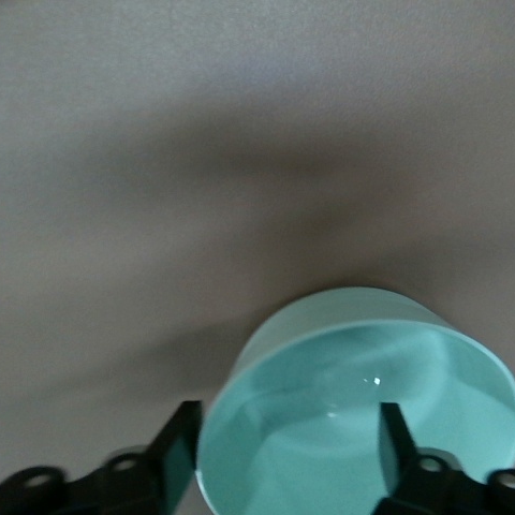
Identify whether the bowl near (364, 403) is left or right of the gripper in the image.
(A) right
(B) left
(A) right
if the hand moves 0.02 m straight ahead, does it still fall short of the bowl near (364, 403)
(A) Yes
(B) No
(A) Yes
